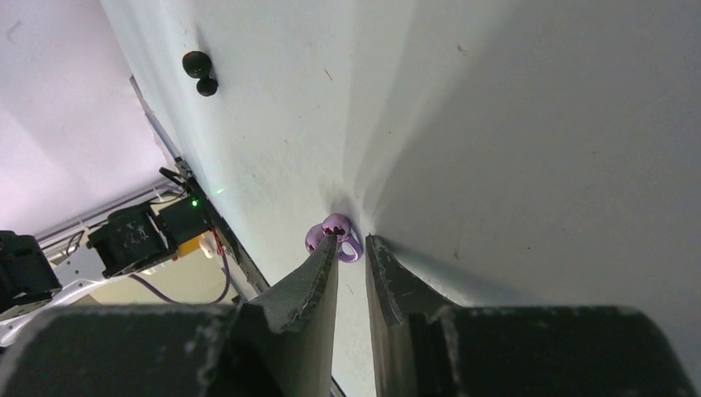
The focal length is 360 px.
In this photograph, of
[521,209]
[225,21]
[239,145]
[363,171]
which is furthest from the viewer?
[239,145]

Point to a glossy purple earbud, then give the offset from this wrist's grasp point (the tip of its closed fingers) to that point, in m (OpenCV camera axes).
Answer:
(336, 222), offset (-0.007, -0.007, 0.007)

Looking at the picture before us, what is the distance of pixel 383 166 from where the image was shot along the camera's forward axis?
11.8 centimetres

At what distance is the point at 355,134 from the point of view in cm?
12.3

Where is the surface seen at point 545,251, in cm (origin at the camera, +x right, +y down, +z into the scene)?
(4.4, 1.2, 8.1)

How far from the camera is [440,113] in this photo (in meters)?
0.09

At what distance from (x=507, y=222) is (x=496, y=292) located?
2.7 cm

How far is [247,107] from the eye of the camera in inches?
7.89

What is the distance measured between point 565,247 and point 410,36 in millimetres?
59

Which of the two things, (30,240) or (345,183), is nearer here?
(345,183)

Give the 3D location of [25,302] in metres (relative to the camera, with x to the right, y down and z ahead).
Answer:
(-0.320, 0.100, 0.344)

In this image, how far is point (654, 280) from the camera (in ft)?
0.21

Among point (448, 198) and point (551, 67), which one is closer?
point (551, 67)

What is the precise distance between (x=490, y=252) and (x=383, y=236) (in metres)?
0.05

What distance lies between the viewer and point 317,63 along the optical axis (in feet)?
0.40

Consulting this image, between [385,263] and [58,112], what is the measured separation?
2.487ft

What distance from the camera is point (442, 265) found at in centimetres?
11.7

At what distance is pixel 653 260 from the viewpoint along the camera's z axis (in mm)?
63
